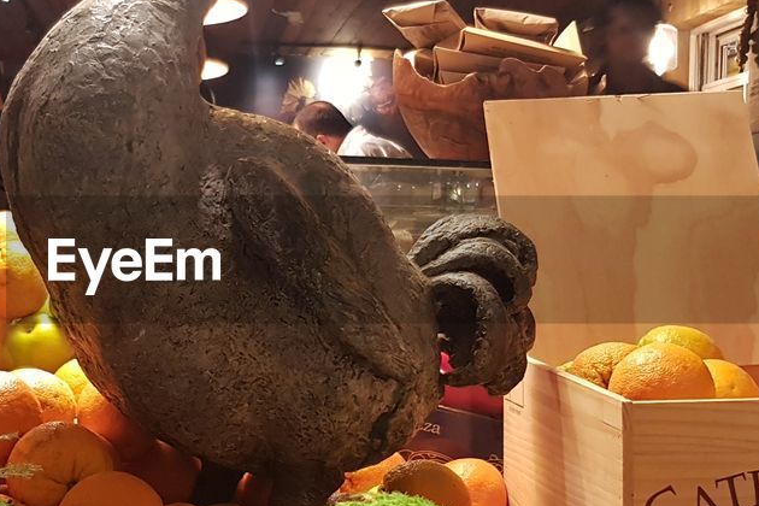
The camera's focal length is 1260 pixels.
The object referred to as the bird sculpture tail feather is roughly 15.0 cm long.
Edge to edge, the bird sculpture tail feather spans 8.5 cm.
Of the dodo bird sculpture and the crate lid, the more distant from the viewpoint is the crate lid.
distance from the dodo bird sculpture at x=242, y=194 to the bird sculpture tail feather at x=480, y=296 is roughly 21.4 cm
The distance from the camera to the bird sculpture tail feather is 101.5 cm.
